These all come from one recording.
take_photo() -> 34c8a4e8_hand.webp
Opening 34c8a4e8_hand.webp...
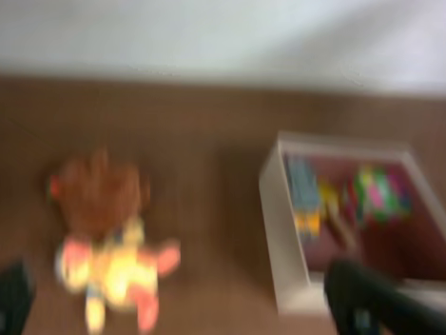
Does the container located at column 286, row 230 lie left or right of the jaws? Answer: right
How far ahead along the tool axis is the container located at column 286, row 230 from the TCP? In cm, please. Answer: 21.9 cm
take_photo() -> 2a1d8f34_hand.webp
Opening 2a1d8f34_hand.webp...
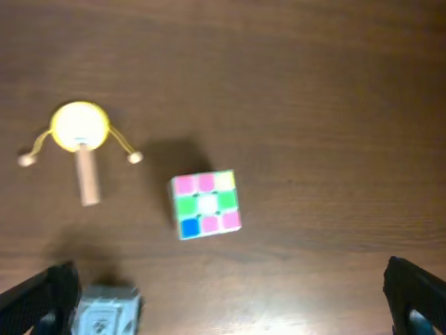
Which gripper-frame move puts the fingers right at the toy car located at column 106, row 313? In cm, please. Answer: left by 9.3 cm, down by 13.2 cm, forward by 9.4 cm
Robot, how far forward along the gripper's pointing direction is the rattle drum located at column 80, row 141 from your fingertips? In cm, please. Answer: 20.8 cm
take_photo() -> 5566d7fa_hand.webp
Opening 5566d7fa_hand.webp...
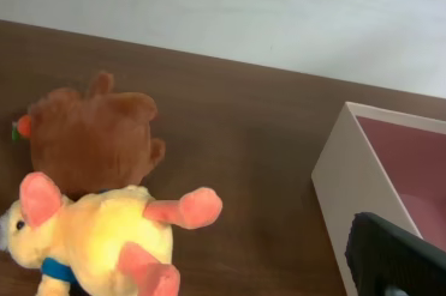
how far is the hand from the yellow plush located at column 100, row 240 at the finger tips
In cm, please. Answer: 13.7 cm
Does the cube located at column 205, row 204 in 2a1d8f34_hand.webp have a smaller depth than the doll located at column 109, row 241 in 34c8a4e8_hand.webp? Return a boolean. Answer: true
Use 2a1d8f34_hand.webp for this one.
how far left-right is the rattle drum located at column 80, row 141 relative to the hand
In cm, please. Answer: left by 14.4 cm
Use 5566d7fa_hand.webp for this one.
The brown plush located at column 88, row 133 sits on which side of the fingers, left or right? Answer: left
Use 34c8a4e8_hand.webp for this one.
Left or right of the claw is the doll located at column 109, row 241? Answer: left
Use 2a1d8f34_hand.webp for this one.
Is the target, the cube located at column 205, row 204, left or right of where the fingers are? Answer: left
